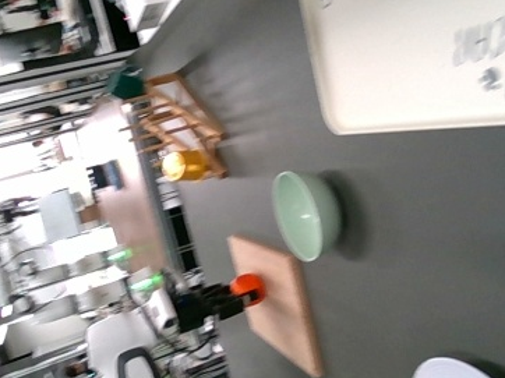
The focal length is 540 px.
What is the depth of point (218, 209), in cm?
133.2
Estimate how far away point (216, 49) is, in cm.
103.0
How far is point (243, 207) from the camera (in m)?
1.144
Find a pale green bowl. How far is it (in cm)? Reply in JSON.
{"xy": [318, 230], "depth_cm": 72.2}
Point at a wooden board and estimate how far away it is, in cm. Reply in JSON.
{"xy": [281, 320], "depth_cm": 109.8}
